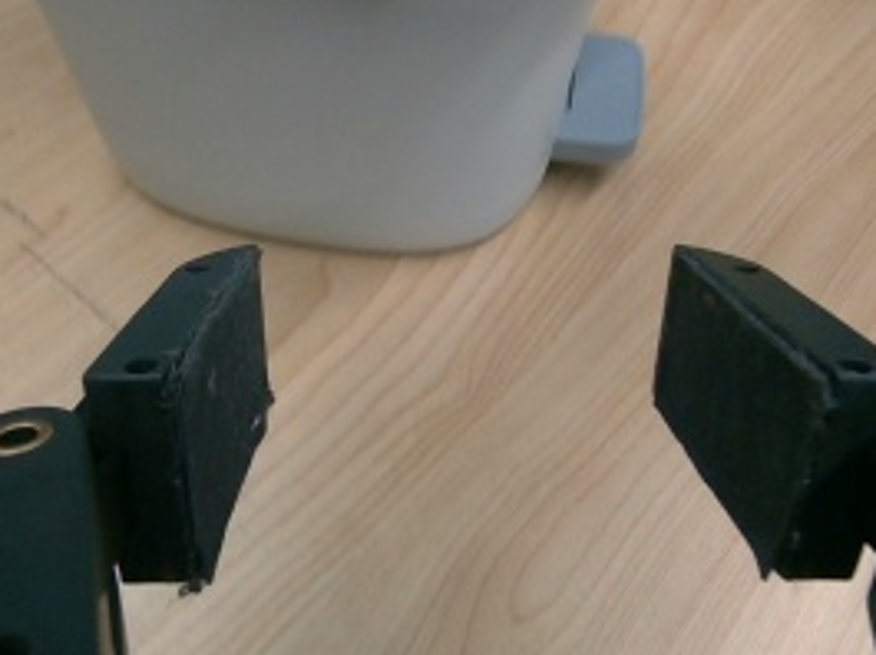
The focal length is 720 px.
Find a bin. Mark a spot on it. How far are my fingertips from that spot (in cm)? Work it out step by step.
Where the fingertips would meet: pixel (480, 334), depth ≈ 11.2 cm
Bin: pixel (328, 74), depth ≈ 20.7 cm
Ahead = object depth - fingertip depth = 20.7 - 11.2 = 9.5 cm
Right of the fingertips ≈ -3.5 cm
Down from the fingertips ≈ -7.3 cm
Total distance = √(ahead² + right² + down²) = √(9.5² + (-3.5)² + (-7.3)²) = 12.5 cm
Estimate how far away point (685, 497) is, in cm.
21.7
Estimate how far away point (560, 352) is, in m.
0.247
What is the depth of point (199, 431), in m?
0.082
